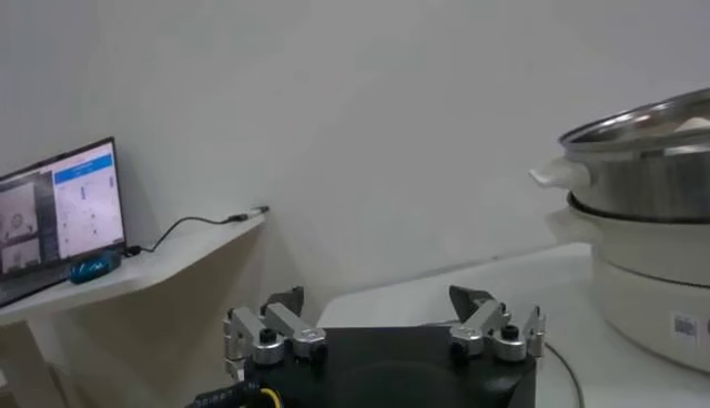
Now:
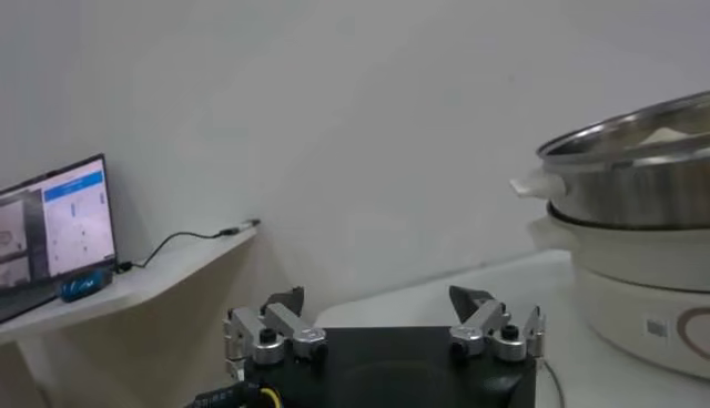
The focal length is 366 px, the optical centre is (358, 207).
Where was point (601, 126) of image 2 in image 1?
[629, 115]
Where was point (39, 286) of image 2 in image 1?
[49, 268]
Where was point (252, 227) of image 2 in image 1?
[261, 214]
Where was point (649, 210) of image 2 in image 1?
[683, 201]
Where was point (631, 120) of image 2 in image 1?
[661, 109]
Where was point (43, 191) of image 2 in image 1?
[54, 173]
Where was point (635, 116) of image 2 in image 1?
[665, 105]
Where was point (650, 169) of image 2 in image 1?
[682, 158]
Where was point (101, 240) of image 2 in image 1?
[110, 223]
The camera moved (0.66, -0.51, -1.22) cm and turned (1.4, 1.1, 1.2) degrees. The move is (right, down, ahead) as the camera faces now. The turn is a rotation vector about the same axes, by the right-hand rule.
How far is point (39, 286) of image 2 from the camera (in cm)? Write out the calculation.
In image 1: (49, 268)
Lens distortion: small
Without the rotation = (49, 268) rotated by (-1.4, -1.1, -1.2) degrees = (37, 285)
Parallax in x = 37 - 39 = -2 px, too small to triangulate
Depth ~ 77.2 cm
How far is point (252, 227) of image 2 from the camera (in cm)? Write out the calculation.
In image 1: (261, 214)
Lens distortion: small
Without the rotation = (261, 214) rotated by (-1.4, -1.1, -1.2) degrees = (254, 225)
Parallax in x = 254 - 252 = 2 px, too small to triangulate
Depth ~ 72.6 cm
